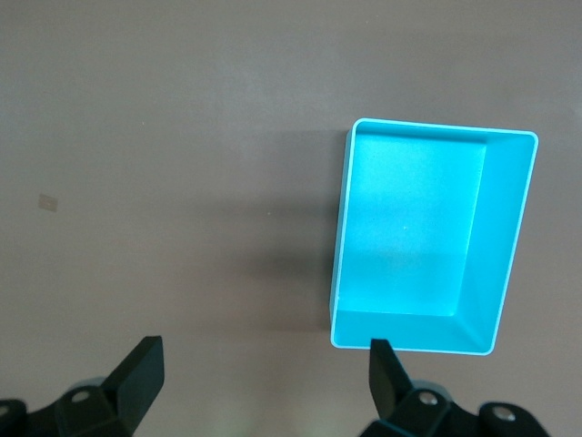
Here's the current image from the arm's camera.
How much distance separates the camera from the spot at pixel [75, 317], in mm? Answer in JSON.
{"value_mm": 596}
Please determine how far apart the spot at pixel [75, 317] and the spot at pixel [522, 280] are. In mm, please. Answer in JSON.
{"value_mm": 765}
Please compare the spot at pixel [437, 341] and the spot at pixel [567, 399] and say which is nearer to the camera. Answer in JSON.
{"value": "spot at pixel [437, 341]"}
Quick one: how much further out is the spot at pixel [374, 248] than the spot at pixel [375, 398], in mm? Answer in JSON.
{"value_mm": 440}
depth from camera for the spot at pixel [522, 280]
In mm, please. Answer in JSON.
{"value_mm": 592}
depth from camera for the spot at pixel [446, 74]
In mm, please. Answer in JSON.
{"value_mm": 524}
